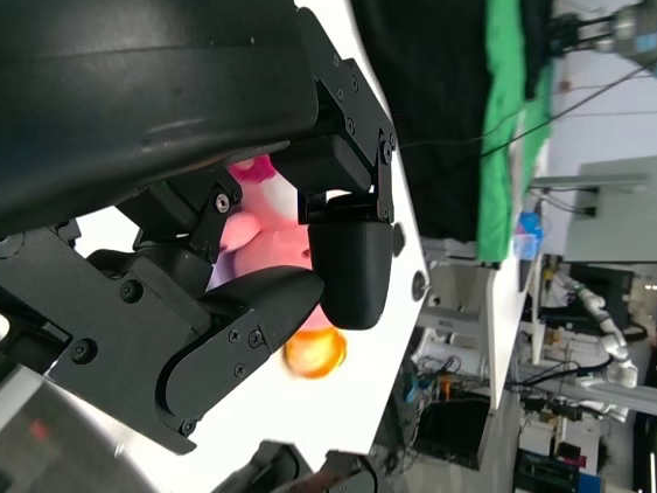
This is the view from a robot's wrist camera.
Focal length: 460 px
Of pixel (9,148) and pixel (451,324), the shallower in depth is pixel (9,148).
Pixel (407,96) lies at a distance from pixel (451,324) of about 851 mm.
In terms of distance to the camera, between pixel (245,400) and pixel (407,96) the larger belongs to pixel (407,96).
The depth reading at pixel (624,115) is 1882 mm.
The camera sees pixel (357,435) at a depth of 693 mm.
